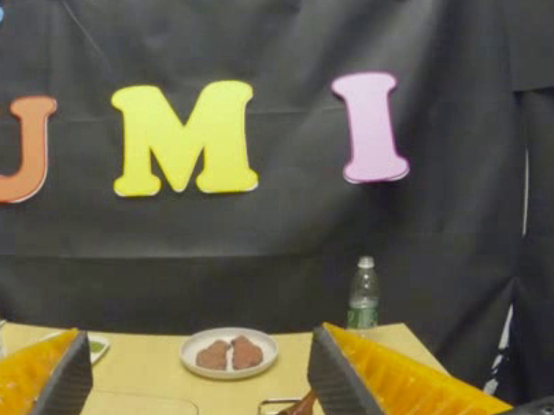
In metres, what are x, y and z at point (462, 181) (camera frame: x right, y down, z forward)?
(0.506, -0.067, 1.113)

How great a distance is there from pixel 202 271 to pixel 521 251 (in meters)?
0.899

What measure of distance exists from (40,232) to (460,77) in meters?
1.214

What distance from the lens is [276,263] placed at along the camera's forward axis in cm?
107.6

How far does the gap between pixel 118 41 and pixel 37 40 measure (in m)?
0.225

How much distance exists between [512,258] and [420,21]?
2.602 feet

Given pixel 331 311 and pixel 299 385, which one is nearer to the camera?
pixel 299 385

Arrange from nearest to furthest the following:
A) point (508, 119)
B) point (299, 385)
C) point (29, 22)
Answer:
1. point (299, 385)
2. point (29, 22)
3. point (508, 119)

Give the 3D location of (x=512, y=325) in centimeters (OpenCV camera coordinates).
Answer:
(72.3, 41.1, 114.6)

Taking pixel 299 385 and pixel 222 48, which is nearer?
pixel 299 385

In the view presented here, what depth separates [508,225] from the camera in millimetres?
1129

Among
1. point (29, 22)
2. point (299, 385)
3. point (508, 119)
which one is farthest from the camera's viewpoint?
point (508, 119)

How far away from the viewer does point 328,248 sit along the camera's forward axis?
1.088m

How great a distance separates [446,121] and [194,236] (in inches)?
29.23

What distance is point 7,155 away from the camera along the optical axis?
95.9 centimetres

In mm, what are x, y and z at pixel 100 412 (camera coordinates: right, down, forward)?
(-272, 402, 621)

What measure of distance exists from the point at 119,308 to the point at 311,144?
670 millimetres

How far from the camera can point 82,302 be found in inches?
39.95

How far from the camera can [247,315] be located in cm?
107.4

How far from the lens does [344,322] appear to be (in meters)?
1.106

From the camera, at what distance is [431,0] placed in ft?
3.559

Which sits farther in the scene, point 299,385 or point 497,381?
point 497,381

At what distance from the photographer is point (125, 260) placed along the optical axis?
103.0 centimetres
